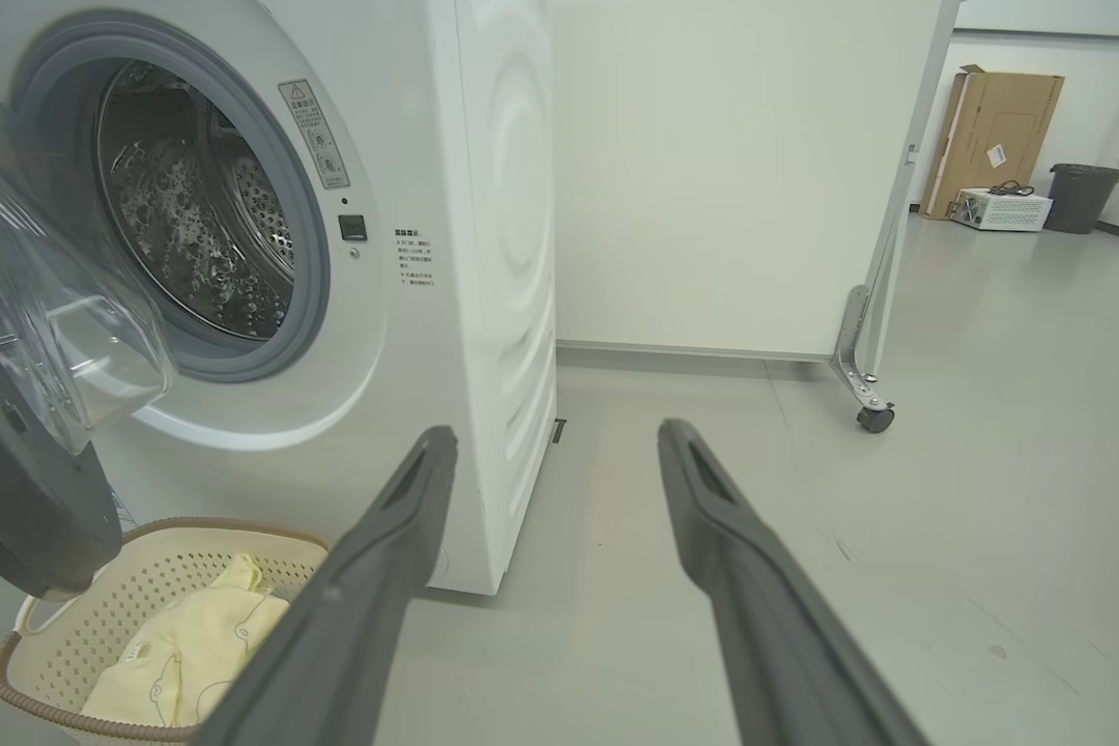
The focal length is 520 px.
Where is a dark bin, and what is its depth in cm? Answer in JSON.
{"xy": [1083, 182], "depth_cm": 233.1}
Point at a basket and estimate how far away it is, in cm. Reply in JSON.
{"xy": [51, 659], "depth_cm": 47.6}
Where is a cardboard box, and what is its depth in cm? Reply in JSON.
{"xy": [1000, 102], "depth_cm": 234.7}
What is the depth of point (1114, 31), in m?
2.290
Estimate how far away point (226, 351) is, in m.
0.545
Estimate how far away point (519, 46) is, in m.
0.519
